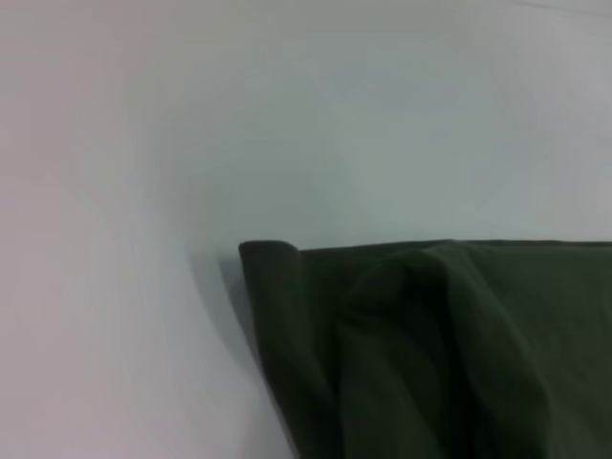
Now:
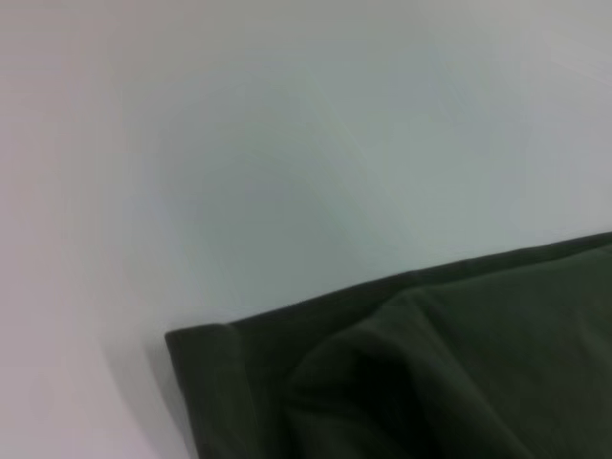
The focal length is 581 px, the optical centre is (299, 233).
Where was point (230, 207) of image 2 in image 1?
[296, 160]
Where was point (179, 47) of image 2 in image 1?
[260, 22]
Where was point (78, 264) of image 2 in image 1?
[166, 182]
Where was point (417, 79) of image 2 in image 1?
[465, 84]
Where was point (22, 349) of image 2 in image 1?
[117, 241]
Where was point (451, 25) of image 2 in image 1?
[498, 44]
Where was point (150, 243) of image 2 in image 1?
[227, 177]
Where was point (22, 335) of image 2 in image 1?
[117, 229]
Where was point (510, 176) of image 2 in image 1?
[542, 179]
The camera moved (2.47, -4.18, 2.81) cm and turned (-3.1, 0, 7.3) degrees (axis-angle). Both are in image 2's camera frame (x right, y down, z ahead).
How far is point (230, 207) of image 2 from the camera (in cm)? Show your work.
Match in image 1: (296, 160)
Lens distortion: small
Without the rotation = (296, 160) rotated by (3.1, 0, -7.3) degrees = (285, 129)
Disparity in y = 129 − 207 = -78 px
Pixels from centre = 129 − 233 = -104 px
Depth = (focal length × move down − pixels from centre × move ahead) / disparity = (581 × (-4.18) − (-104) × 2.81) / (-78) = (-2428.58 − (-292.24)) / (-78) = -2136.34 / (-78) = 27.4 cm
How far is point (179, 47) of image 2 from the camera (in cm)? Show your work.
Match in image 1: (260, 22)
Lens distortion: small
Without the rotation = (260, 22) rotated by (3.1, 0, -7.3) degrees = (230, -7)
Disparity in y = -7 − 47 = -54 px
Pixels from centre = -7 − 233 = -240 px
Depth = (focal length × move down − pixels from centre × move ahead) / disparity = (581 × (-4.18) − (-240) × 2.81) / (-54) = (-2428.58 − (-674.4)) / (-54) = -1754.18 / (-54) = 32.5 cm
